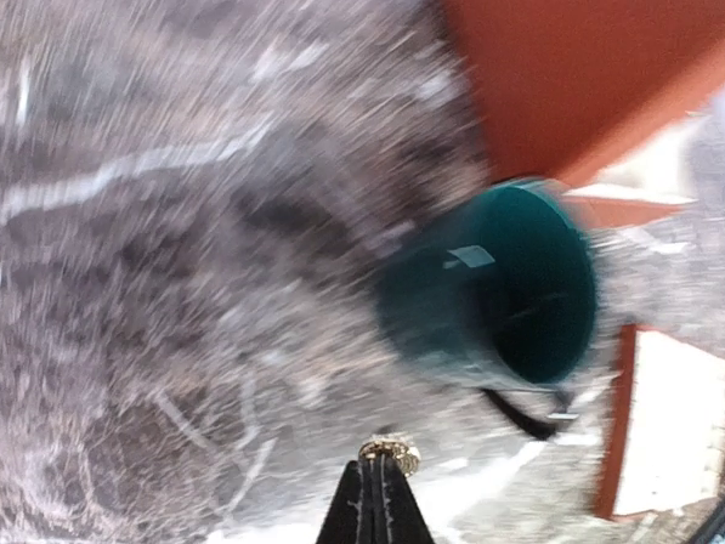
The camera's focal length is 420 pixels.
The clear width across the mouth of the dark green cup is 3.0 in.
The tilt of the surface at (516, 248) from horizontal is 90°.
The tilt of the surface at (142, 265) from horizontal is 0°.
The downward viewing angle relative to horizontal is 66°.
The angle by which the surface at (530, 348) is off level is 85°.
